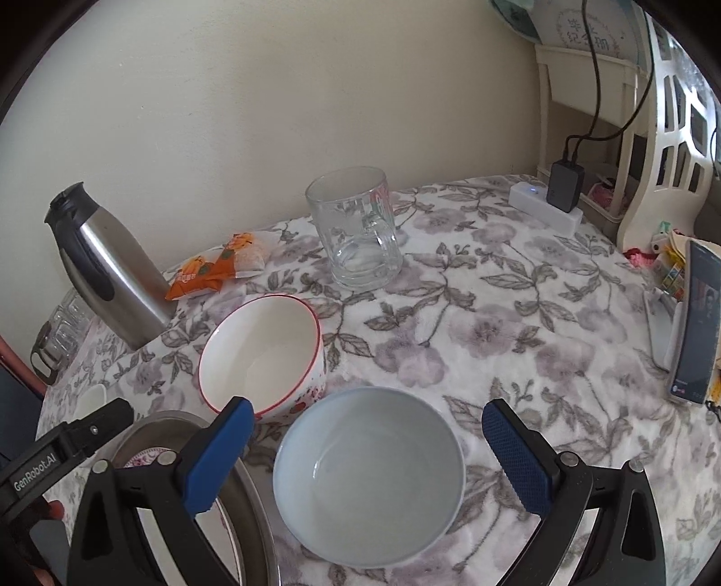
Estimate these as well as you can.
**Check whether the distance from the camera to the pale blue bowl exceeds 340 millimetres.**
nope

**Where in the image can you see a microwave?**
no microwave in view

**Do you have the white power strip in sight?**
yep

